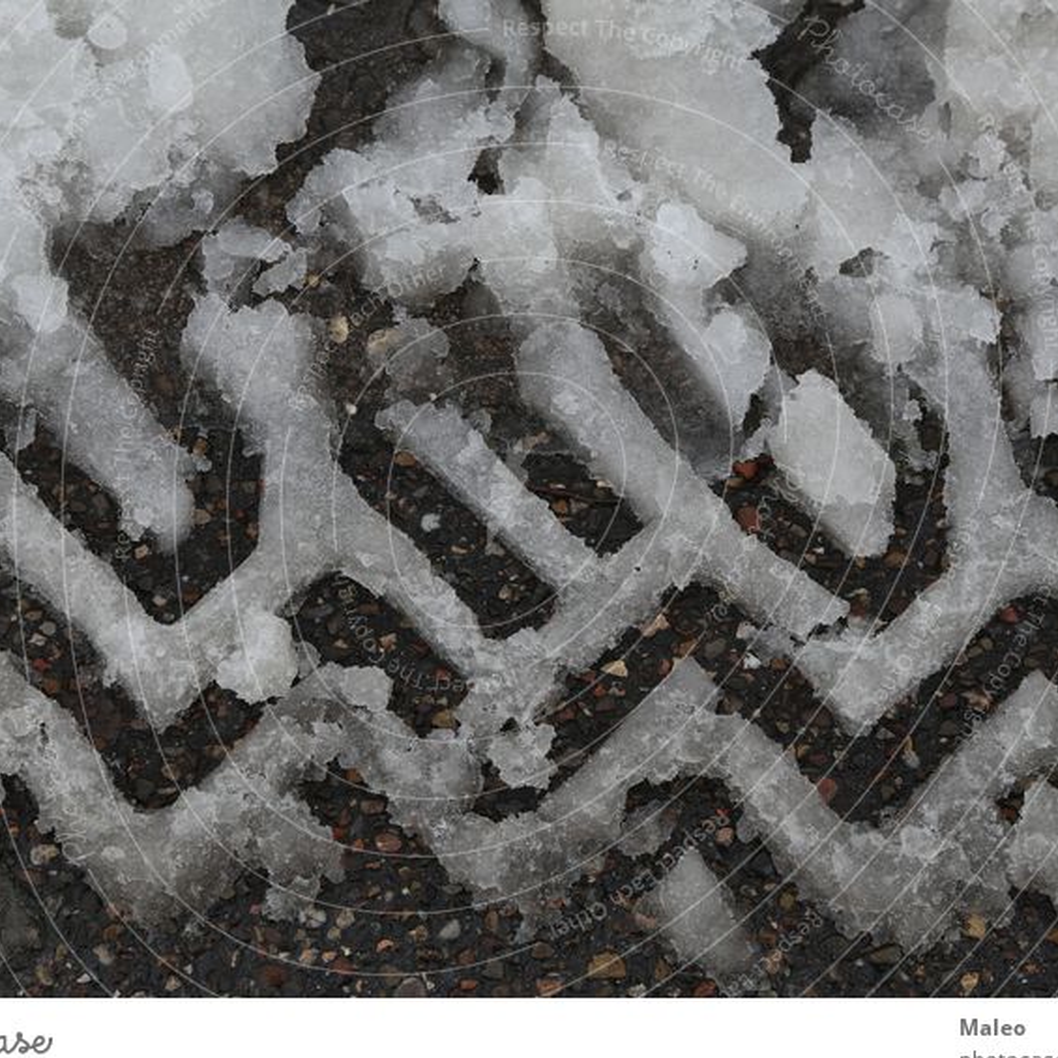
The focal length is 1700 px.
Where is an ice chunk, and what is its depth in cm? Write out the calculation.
Location: (836, 465)
Opposite edges: (796, 382), (879, 551)
Size in pixels = √((879 − 796)² + (551 − 382)²) = 188 px
Real size ≈ 4.5 cm
Depth = focal length × real size / size in pixels = 1700 × 4.5 / 188 = 40.7 cm
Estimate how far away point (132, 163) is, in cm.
40.6
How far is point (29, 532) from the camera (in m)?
0.406
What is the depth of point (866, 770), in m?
0.406
